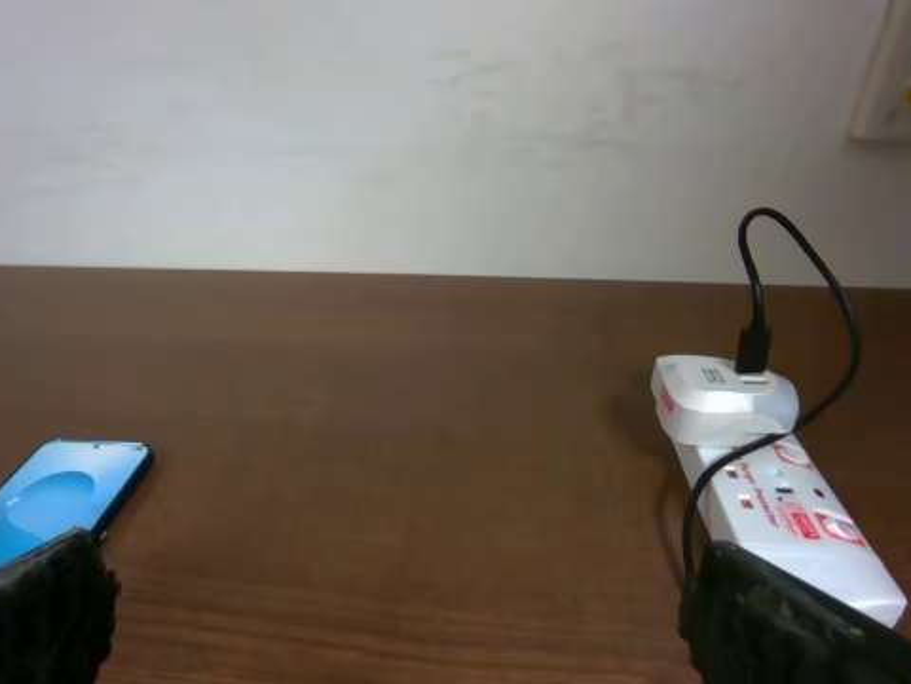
[request] what's the forward distance to the white adapter from the fingertips along the gripper's axis
A: 0.11 m B: 0.17 m
[reply] B
[request] How far in front of the tool tip does the phone sit along the gripper's axis, ignoring sideways offset?
A: 0.21 m B: 0.33 m
[reply] A
[request] Would you need to slide right to line up with the white adapter?
A: No B: Yes
[reply] B
[request] how far sideways is the phone from the tool tip
A: 0.19 m right B: 0.19 m left
[reply] B
